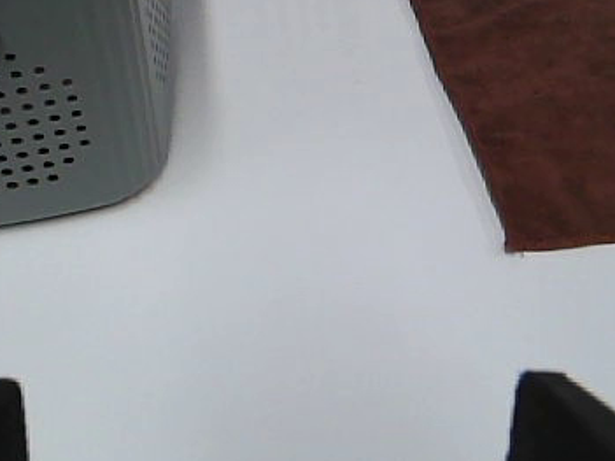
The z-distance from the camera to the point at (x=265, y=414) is 397 mm.
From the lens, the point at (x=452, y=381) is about 409 mm away.
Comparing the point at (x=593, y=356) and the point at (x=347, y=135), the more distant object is the point at (x=347, y=135).
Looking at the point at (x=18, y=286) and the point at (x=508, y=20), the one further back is the point at (x=508, y=20).
